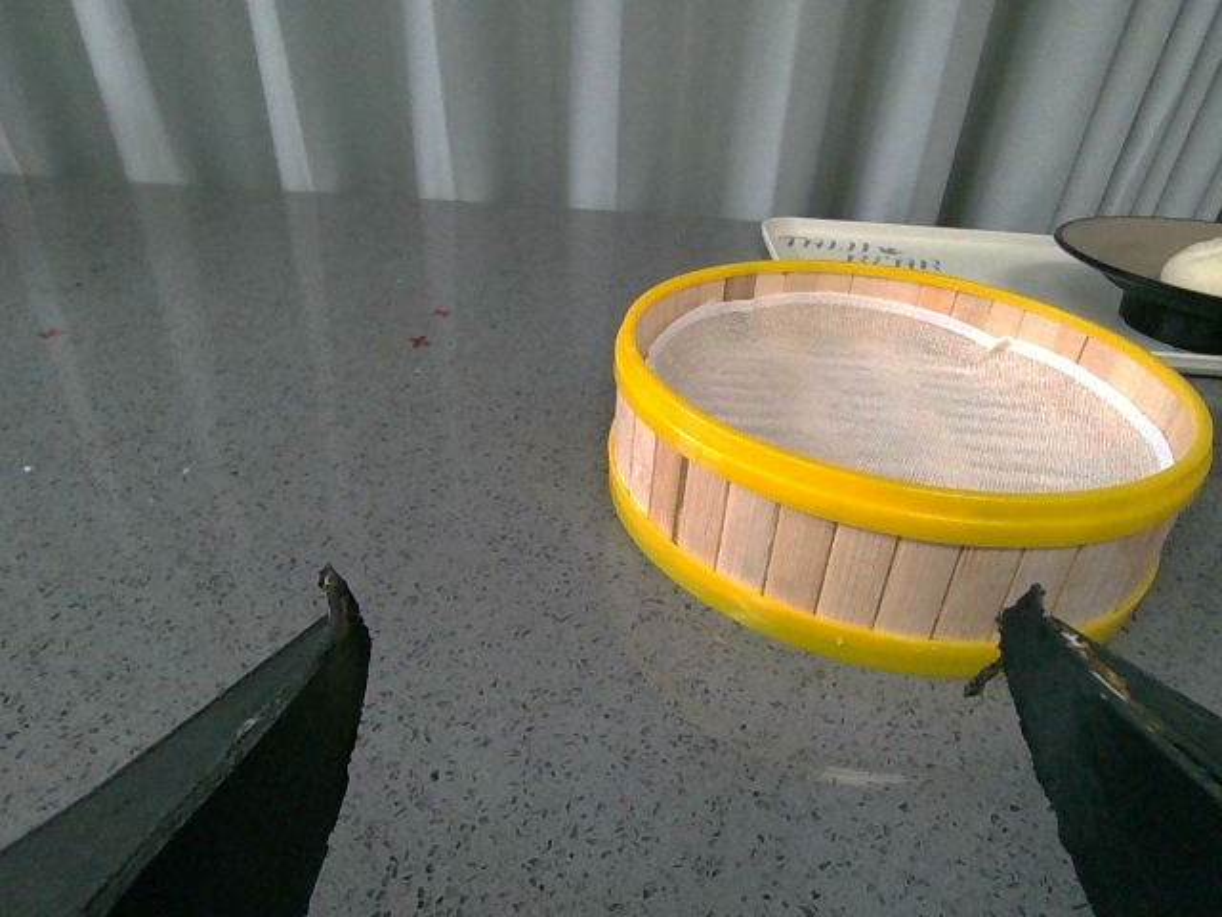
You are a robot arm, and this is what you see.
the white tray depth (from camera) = 0.67 metres
